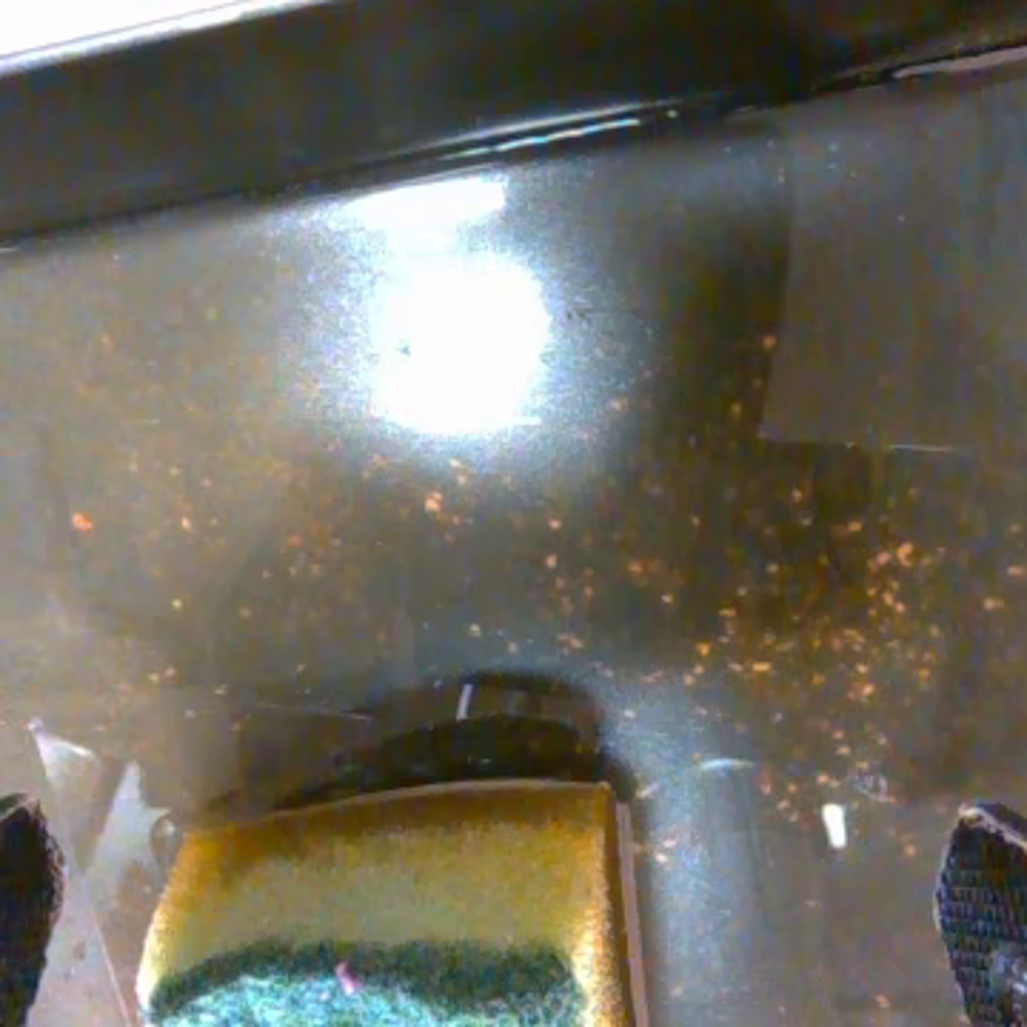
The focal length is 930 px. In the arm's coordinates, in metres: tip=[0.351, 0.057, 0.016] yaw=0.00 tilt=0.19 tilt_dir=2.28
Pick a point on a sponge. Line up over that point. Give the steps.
Sponge: pixel (389, 911)
Going straight down, the gripper lands at: (508, 769)
Offset right in the picture ≈ -0.011 m
Offset up in the picture ≈ -0.009 m
Picture right, in the arm's axes = (cos(yaw), sin(yaw)) = (cos(0.00), sin(0.00)) = (1.000, 0.000)
Picture up, in the arm's axes = (-sin(yaw), cos(yaw)) = (0.000, 1.000)
Move = offset right · picture right + offset up · picture up = -0.011 · (1.000, 0.000) + (-0.009) · (0.000, 1.000) = (-0.011, -0.009) m
Target = tip + move = (0.351, 0.057) + (-0.011, -0.009) = (0.340, 0.048) m
Distance to move = √((-0.011)² + (-0.009)²) = 0.014 m
Lined up to begin with (within 0.02 m)? 0.014 < 0.02, so yes
